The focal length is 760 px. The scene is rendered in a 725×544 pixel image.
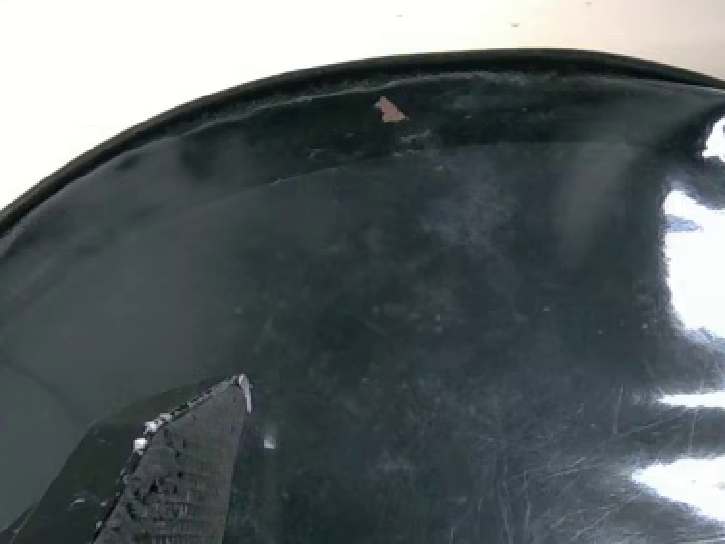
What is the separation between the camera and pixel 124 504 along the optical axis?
0.07 metres

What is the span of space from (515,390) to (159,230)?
0.246ft

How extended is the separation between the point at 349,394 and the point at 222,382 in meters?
0.02

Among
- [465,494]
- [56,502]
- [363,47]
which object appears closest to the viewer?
[56,502]

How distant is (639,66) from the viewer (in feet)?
0.44

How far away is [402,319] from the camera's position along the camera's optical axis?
12.1 centimetres

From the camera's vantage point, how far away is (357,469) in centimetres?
10.5

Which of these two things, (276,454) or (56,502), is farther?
(276,454)

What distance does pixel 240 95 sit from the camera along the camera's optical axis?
153 millimetres

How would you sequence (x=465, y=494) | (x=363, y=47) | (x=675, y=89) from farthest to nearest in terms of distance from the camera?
(x=363, y=47)
(x=675, y=89)
(x=465, y=494)

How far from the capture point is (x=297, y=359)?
0.395 ft

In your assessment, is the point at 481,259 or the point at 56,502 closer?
the point at 56,502

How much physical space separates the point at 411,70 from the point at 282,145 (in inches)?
1.13

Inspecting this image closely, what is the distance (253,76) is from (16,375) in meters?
0.09

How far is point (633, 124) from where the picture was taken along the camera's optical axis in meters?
0.13

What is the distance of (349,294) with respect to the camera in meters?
0.13

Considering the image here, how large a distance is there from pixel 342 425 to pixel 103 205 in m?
0.07

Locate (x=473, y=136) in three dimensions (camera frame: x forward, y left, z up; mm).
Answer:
(143, -21, 25)

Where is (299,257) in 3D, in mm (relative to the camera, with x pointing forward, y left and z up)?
(136, 11, 2)

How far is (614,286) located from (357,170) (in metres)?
0.05

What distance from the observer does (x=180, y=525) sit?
8.1cm

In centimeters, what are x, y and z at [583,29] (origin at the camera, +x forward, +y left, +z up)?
(18.0, -5.2, 5.7)

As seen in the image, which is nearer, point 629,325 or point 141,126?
point 629,325
